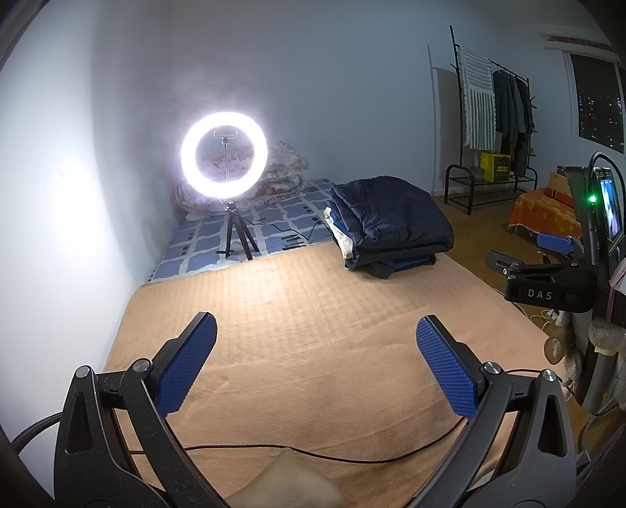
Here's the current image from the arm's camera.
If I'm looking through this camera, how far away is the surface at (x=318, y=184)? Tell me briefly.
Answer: 161 cm from the camera.
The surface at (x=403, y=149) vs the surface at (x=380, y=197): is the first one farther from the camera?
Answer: Yes.
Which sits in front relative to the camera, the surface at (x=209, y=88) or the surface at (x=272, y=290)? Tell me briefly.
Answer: Pretty sure it's the surface at (x=272, y=290).
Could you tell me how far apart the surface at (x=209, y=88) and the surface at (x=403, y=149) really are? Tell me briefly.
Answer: Just about 165 cm.
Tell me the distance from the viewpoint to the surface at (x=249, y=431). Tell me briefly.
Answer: 28 cm or so.
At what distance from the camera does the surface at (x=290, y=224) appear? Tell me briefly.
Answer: Depth: 105 cm.
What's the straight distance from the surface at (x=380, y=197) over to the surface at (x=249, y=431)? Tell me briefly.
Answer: 68 cm
